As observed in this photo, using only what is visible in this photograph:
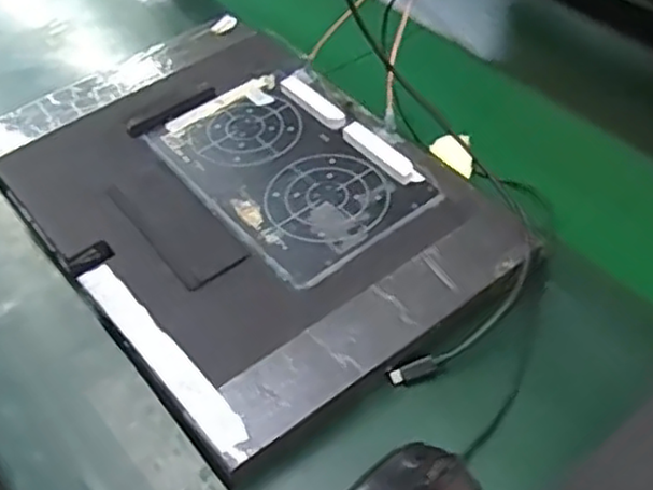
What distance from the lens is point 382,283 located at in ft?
1.64

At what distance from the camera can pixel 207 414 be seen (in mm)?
447

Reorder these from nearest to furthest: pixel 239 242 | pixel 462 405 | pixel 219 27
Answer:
pixel 462 405, pixel 239 242, pixel 219 27

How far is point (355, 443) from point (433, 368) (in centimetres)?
6.7

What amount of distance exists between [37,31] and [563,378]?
590mm

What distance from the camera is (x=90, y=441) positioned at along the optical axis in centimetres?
46.3

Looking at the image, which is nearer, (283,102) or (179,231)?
(179,231)

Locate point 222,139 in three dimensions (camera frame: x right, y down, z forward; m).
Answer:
(-0.081, -0.082, 0.596)

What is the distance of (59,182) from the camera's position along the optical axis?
1.876ft

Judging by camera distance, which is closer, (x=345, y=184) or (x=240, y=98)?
(x=345, y=184)

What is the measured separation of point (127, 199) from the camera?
0.56 meters

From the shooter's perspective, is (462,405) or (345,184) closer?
(462,405)

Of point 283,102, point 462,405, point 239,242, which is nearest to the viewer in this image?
point 462,405

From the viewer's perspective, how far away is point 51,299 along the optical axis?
0.54m

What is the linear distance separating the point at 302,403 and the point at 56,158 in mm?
288

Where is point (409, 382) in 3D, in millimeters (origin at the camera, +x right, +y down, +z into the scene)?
(52, 86, 480)

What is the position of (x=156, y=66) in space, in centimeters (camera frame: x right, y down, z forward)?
(-14.9, -15.7, 67.1)

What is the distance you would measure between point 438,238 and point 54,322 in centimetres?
26.6

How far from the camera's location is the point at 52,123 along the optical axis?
24.58 inches

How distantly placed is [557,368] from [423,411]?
9.2 cm

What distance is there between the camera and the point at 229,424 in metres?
0.44

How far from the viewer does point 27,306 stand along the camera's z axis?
53.4cm

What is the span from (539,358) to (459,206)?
12.0 centimetres
